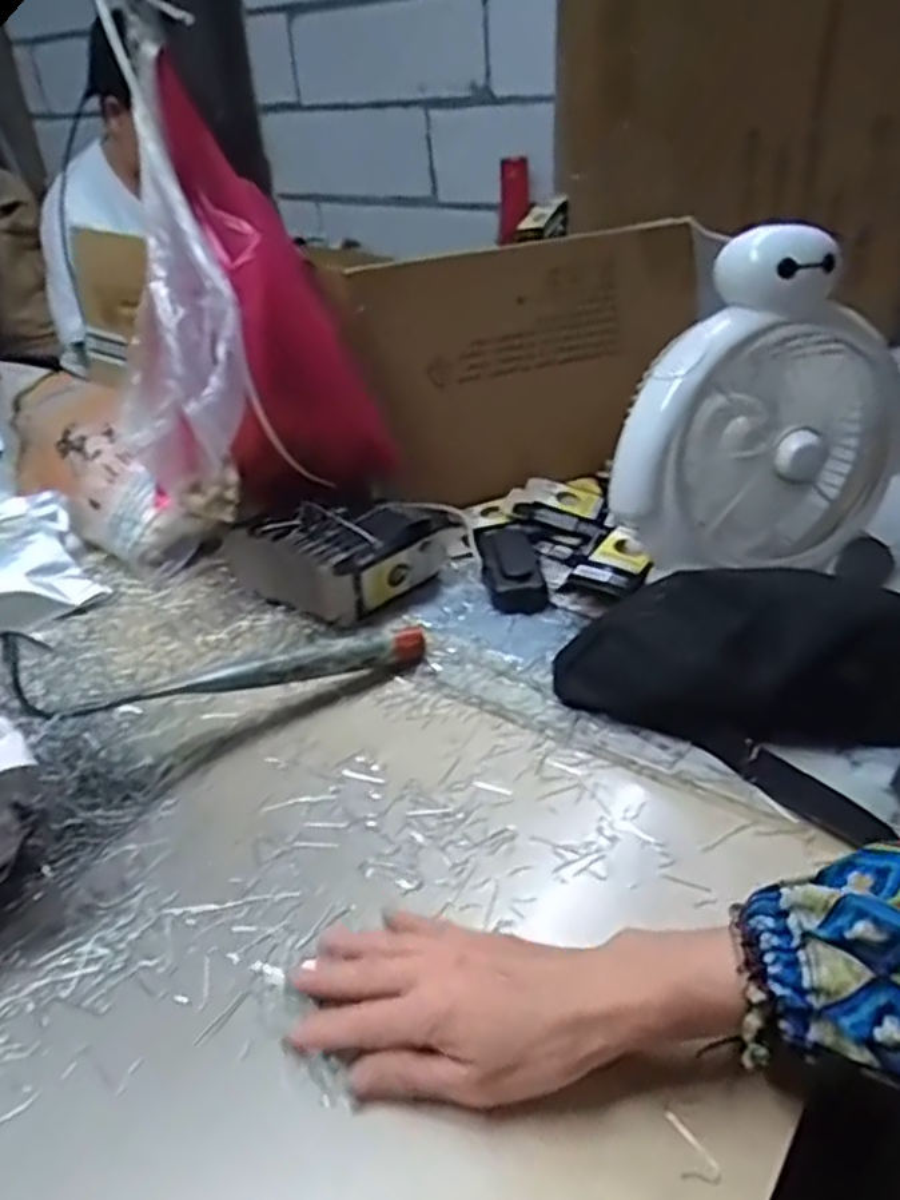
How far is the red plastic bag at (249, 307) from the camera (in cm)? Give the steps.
Endpoints: (141, 50), (366, 487)
Real size ≈ 38.1 cm
Apparent size = √((366 − 141)² + (487 − 50)²) = 492 px
Focal length ≈ 840 px
Depth = focal length × real size ÷ apparent size = 840 × 38.1 ÷ 492 = 65.0 cm
